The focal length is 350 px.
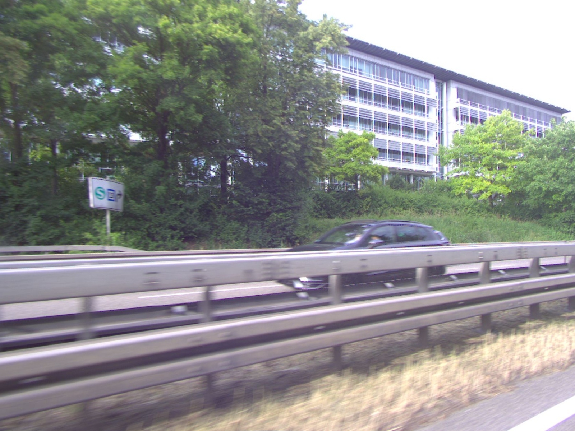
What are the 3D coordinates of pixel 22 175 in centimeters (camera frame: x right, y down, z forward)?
(-990, -144, 1278)

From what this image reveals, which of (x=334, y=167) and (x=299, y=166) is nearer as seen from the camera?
(x=299, y=166)

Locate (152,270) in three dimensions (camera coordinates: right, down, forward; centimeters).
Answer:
(-443, 176, 1142)

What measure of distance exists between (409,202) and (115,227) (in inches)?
1034

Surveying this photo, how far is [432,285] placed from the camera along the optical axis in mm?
4513

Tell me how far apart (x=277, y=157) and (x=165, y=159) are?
5.24 metres

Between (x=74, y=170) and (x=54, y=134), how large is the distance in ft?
48.7

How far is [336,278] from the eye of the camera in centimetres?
349

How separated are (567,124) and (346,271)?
41807 millimetres

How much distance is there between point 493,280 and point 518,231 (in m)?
31.1

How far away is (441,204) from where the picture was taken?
35.7 m

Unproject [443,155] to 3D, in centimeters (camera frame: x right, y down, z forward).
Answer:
(1863, -690, 4334)

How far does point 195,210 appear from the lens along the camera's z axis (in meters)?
16.3

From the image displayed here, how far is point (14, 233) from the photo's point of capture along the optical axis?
12.8m

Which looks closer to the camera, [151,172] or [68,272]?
[68,272]

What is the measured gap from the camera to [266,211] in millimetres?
19990

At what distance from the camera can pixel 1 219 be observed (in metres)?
12.5

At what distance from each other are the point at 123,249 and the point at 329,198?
71.6 ft

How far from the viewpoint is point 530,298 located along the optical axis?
15.9ft

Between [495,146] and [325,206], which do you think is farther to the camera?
[495,146]

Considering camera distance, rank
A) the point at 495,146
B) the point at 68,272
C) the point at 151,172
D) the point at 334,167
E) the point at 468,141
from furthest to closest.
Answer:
the point at 468,141, the point at 495,146, the point at 334,167, the point at 151,172, the point at 68,272

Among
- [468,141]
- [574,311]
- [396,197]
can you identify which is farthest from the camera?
[468,141]

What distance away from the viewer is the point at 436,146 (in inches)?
2105
